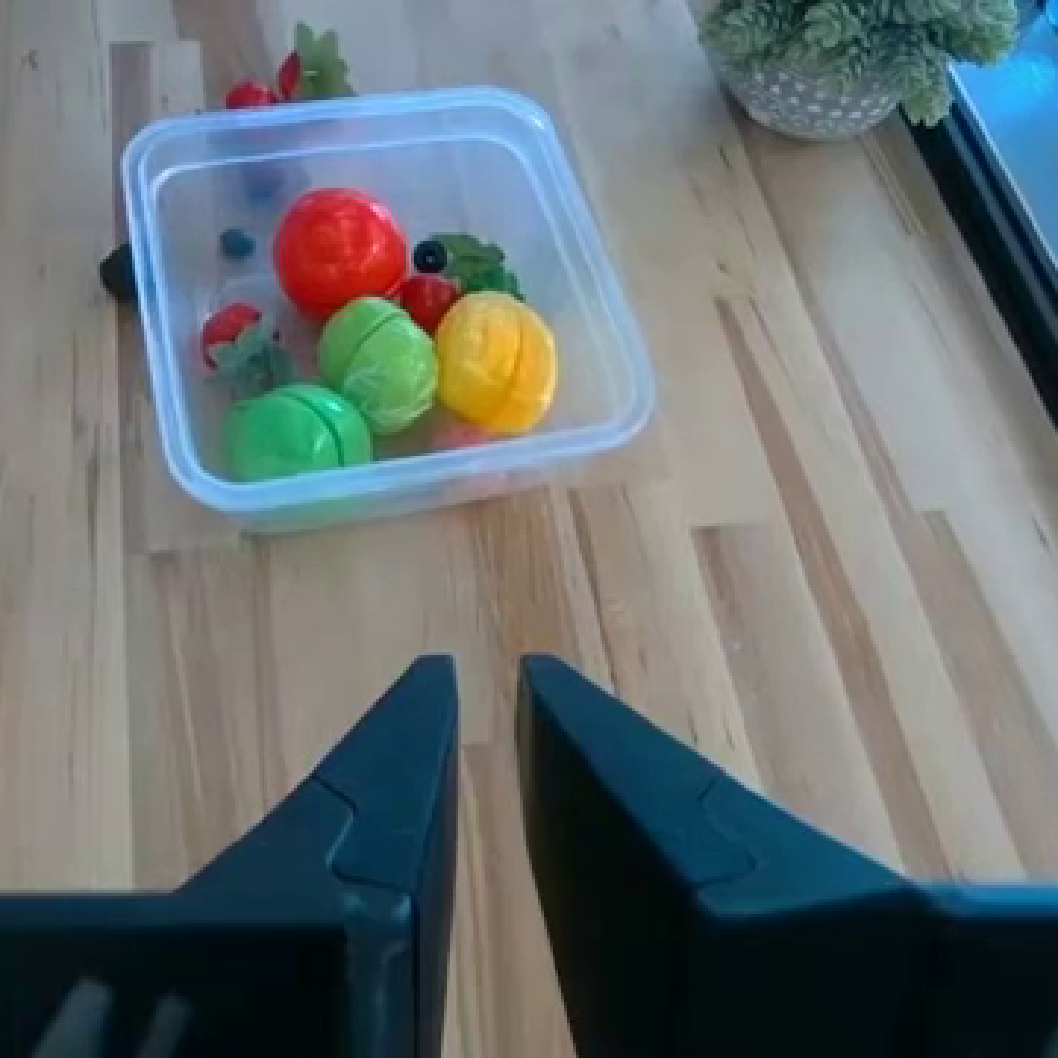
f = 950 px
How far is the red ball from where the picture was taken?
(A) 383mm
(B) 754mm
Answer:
A
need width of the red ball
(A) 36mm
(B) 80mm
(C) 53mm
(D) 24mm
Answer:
C
